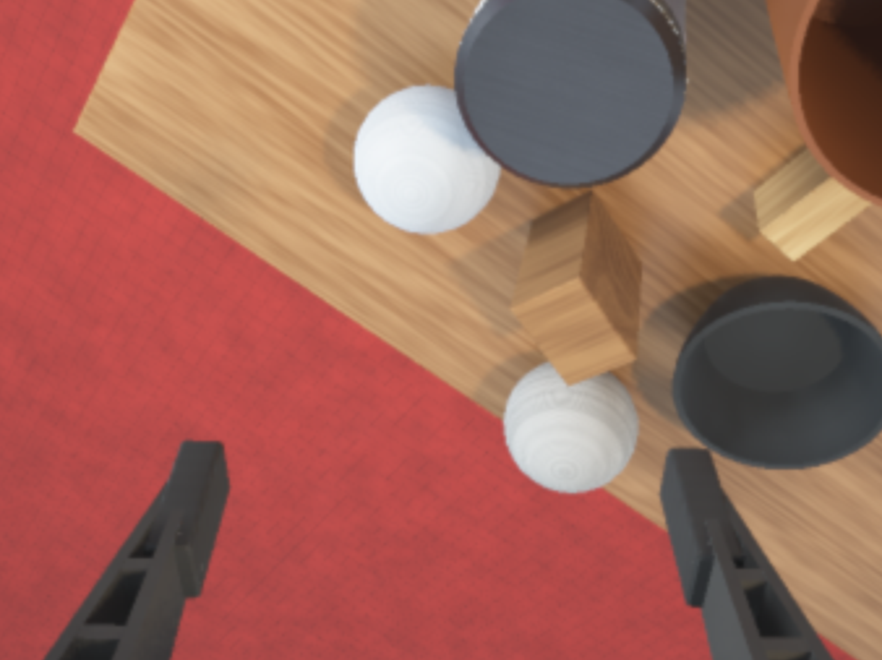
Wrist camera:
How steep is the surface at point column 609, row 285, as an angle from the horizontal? around 90°
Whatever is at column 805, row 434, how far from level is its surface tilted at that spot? around 73°
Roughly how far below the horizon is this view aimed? around 52°
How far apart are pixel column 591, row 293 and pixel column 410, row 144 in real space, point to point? around 9 centimetres
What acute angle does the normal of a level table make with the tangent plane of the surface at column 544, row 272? around 0°
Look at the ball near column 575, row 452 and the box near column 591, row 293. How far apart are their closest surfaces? around 3 centimetres
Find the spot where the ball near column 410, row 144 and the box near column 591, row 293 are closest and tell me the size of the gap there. around 3 centimetres
